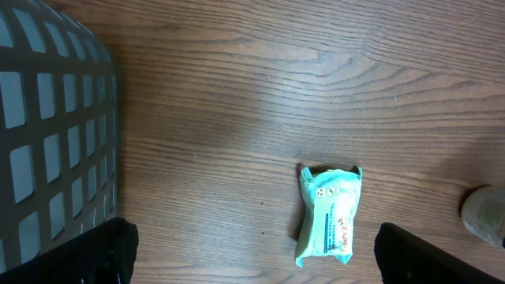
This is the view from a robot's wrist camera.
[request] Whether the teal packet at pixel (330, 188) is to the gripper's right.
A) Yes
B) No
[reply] A)
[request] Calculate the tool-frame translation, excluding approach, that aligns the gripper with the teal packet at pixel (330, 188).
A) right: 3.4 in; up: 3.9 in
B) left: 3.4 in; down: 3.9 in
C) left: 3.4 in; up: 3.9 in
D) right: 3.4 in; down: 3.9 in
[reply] D)
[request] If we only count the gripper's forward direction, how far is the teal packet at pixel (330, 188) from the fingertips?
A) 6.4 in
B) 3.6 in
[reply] A)
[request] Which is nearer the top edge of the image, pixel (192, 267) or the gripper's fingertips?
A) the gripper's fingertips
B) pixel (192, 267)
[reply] A)
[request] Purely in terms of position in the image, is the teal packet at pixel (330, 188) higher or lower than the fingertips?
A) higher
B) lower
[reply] A)
